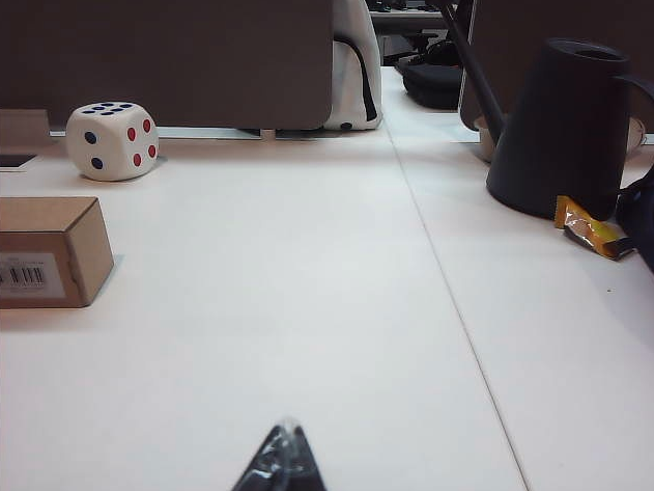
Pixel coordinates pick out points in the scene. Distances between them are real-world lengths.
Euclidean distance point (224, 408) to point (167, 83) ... 56.2 centimeters
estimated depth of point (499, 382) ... 30.7 centimeters
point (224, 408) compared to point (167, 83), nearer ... point (224, 408)
